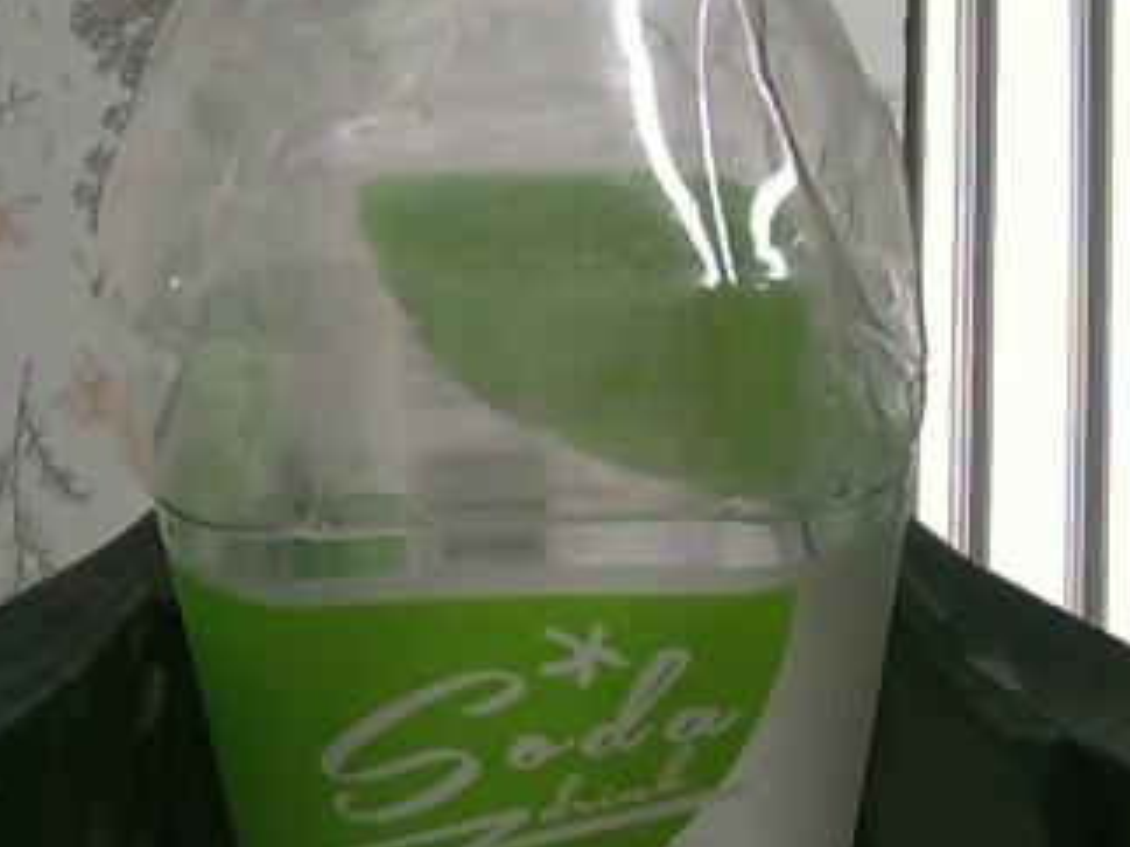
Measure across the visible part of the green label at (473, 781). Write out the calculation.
Real span ~ 3.6 cm
Opposite edges: (226, 779), (737, 785)
Span in the image = sqrt((737 - 226)**2 + (785 - 779)**2) = 511 px
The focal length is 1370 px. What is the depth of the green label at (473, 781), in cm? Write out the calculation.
Depth = focal length * real span / span in the image = 1370 * 3.6 / 511 = 9.7 cm
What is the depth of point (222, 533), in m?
0.087
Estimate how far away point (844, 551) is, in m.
0.087
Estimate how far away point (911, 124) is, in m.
0.365
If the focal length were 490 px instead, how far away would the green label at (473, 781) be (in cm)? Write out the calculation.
Depth = focal length * real span / span in the image = 490 * 3.6 / 511 = 3.5 cm
